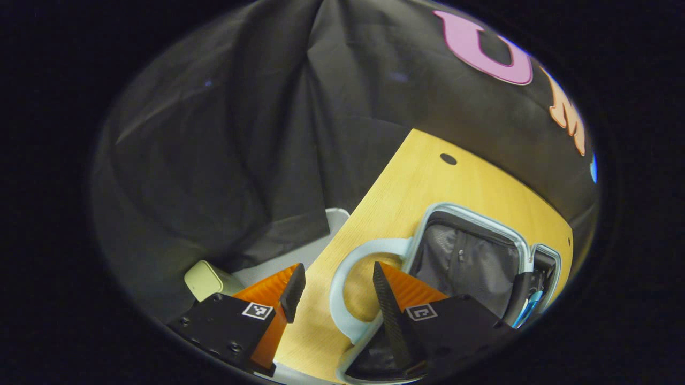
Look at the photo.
The distance between the lens and the suitcase at (471, 215) is 21.0 cm.
From the viewpoint of this photo, the point at (348, 160) is 69.4 cm away.
The estimated distance from the point at (231, 167) to the suitcase at (471, 215) is 58.1 cm.
Of the point at (332, 132) and the point at (286, 313), the one farther from the camera is the point at (332, 132).
The point at (276, 266) and the point at (231, 167) differ in depth, and the closer of them is the point at (231, 167).
The z-distance from the camera to the point at (373, 99) is 47.7 cm.
The estimated depth of the point at (256, 236) from the camera is 64.9 cm.
distance from the point at (332, 132) to the point at (276, 266) is roughly 77.2 cm
